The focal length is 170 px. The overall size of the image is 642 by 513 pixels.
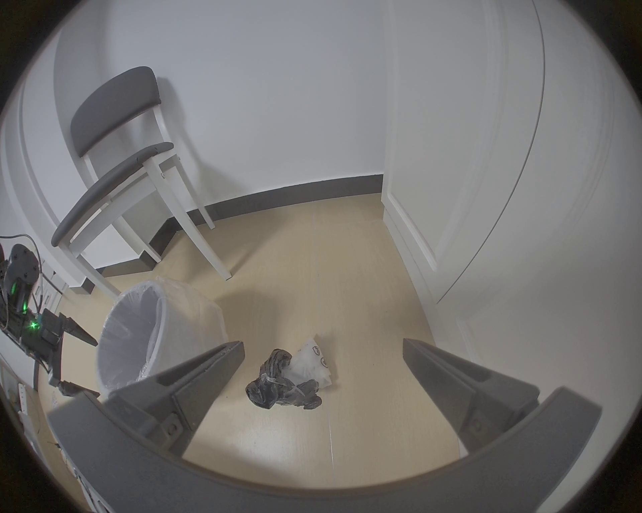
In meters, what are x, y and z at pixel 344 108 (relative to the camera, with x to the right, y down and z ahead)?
(0.084, -0.528, 0.502)

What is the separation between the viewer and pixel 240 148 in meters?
0.58

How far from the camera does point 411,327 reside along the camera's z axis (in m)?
0.37

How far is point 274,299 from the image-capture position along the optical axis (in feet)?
1.54

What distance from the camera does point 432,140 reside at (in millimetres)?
233

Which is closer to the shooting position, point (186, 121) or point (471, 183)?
point (471, 183)

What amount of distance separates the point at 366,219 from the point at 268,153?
0.47 meters

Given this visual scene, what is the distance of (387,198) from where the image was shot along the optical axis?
0.51 meters

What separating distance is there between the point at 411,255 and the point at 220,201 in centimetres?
81.8

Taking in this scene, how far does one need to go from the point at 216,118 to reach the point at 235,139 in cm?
11.3

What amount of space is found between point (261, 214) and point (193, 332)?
24.59 inches

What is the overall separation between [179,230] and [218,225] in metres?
0.30

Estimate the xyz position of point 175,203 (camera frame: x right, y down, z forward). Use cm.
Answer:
(-34.0, -12.3, 32.1)

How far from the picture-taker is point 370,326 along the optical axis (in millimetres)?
390

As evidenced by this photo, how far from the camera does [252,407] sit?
291 millimetres

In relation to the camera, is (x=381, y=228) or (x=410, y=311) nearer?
(x=410, y=311)

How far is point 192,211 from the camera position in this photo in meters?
0.74

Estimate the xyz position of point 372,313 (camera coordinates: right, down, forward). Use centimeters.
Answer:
(12.9, 14.2, 41.1)

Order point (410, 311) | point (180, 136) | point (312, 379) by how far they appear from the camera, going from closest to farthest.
point (312, 379) < point (410, 311) < point (180, 136)

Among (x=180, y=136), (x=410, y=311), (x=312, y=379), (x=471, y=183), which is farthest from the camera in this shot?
(x=180, y=136)

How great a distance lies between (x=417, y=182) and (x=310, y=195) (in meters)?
0.53

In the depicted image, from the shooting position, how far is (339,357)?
352 mm
